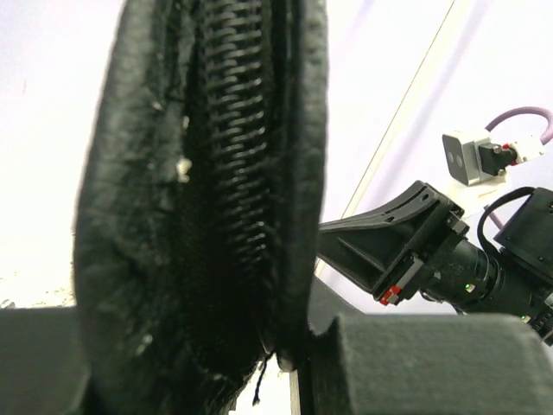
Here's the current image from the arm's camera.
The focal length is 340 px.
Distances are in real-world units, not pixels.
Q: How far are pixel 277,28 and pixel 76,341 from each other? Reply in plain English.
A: Approximately 6.1 centimetres.
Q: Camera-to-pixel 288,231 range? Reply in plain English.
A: Estimated at 6.7 centimetres.
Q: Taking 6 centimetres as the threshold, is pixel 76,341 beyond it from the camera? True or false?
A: False.
